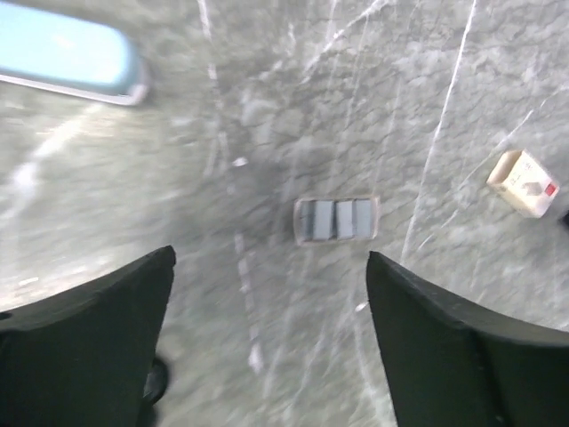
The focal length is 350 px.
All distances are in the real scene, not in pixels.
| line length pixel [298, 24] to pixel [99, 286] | 19.8 cm |
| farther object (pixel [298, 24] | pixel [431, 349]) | pixel [298, 24] |
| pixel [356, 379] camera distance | 27.7 cm |
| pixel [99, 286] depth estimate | 9.8 cm |
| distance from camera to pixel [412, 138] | 25.7 cm |
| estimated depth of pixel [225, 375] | 24.5 cm |
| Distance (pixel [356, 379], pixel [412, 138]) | 19.3 cm |
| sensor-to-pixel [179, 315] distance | 22.9 cm |
